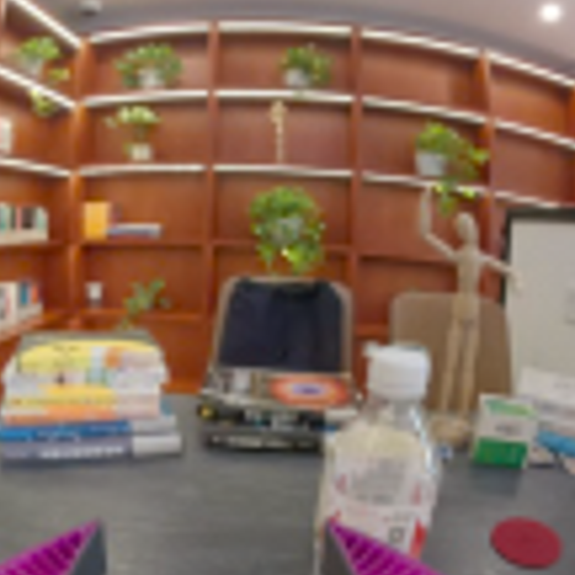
Between the grey table at pixel [199, 540] and the point at [359, 162], the distance is 231 cm.
In terms of distance to the camera, between the point at [545, 258] and the grey table at pixel [199, 540] the larger belongs to the point at [545, 258].
Looking through the camera, the point at [359, 162] is about 245 cm away.
The distance between the camera and the point at [2, 167] comes out to 205 cm.
The z-distance from the camera to the point at [535, 199] is 256 cm.
